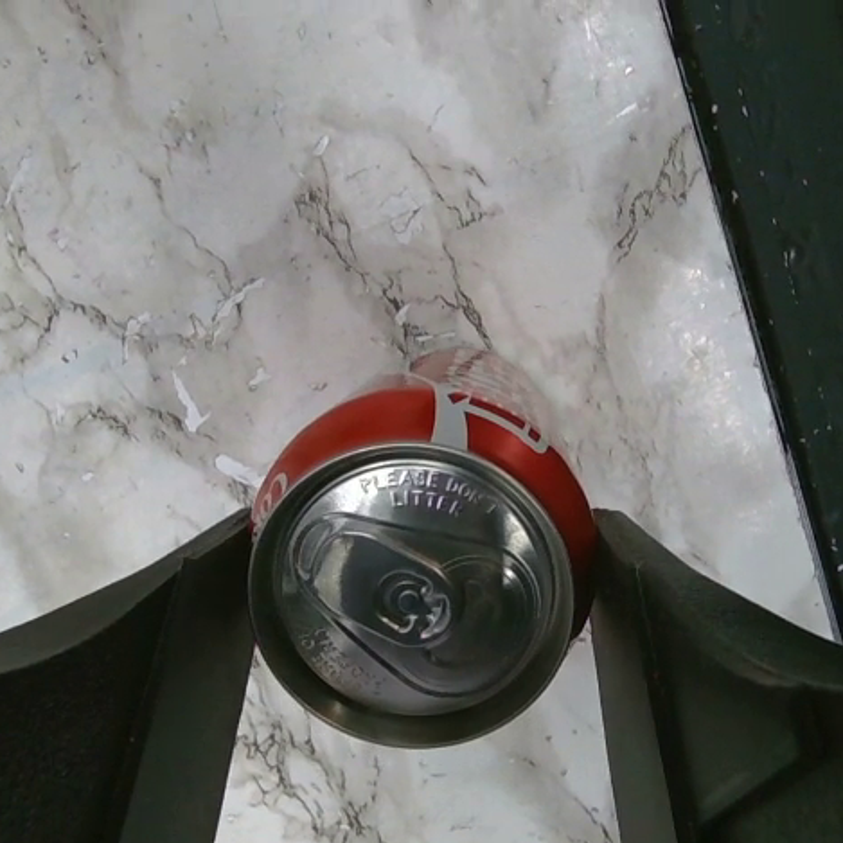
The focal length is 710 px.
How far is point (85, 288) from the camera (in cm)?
22.4
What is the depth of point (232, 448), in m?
0.232
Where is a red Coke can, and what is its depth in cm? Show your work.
Pixel: (425, 522)
Edges: (350, 398), (488, 730)
Size in the image = √((488 - 350)² + (730 - 398)²) = 360 px
Actual size ≈ 6.2 cm
Distance = focal length · actual size / size in the image = 710 · 6.2 / 360 = 12.2 cm
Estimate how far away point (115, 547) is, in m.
0.243
